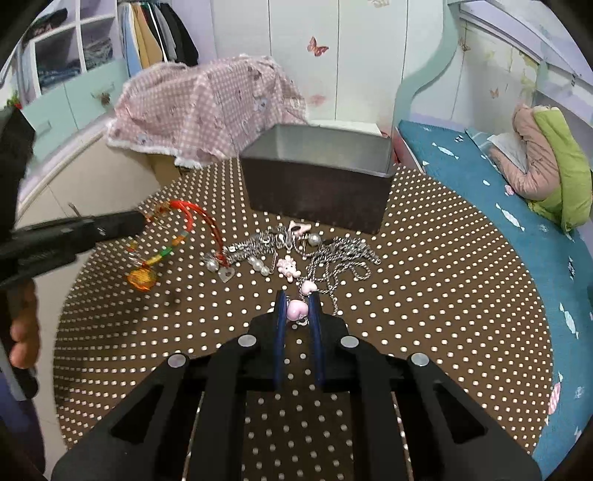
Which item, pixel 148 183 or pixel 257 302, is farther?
pixel 148 183

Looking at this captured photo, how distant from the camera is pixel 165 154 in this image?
835 mm

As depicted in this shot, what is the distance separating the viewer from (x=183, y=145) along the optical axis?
65.3 centimetres

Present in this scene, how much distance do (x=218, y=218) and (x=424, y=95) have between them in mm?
1475

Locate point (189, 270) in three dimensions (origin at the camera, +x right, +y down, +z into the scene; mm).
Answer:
(-101, 28, 199)

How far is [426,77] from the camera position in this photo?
939 millimetres

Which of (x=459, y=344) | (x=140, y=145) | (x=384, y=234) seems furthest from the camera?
(x=140, y=145)

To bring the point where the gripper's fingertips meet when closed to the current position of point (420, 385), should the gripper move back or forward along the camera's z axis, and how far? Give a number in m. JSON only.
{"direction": "back", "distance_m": 0.077}

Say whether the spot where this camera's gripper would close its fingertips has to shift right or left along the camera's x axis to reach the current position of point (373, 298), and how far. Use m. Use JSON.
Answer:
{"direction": "right", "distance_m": 0.061}

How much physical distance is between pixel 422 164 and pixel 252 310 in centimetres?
100.6

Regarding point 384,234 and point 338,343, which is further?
point 384,234

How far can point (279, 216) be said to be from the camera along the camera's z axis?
24.2cm

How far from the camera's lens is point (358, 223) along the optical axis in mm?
214

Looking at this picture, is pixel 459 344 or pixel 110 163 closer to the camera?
pixel 459 344

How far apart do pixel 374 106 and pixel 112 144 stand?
1.421m

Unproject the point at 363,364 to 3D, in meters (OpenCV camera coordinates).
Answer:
(0.023, 0.041, 0.066)

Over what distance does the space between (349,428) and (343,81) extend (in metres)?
1.492

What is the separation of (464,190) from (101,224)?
1029 mm

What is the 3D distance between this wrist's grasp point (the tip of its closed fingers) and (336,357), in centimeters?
5.7

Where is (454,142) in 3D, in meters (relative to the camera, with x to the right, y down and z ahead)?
(0.940, -0.586, 1.028)

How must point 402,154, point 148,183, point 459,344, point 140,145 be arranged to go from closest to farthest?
point 459,344 < point 140,145 < point 148,183 < point 402,154

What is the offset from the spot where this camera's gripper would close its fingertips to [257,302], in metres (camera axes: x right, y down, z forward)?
(-0.032, 0.012, 0.047)

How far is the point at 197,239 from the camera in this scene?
226mm

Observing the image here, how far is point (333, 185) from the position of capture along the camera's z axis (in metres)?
0.192

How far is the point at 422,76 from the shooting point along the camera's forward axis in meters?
0.947

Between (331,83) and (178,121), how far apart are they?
93.7 cm

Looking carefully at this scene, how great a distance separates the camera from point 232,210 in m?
0.253
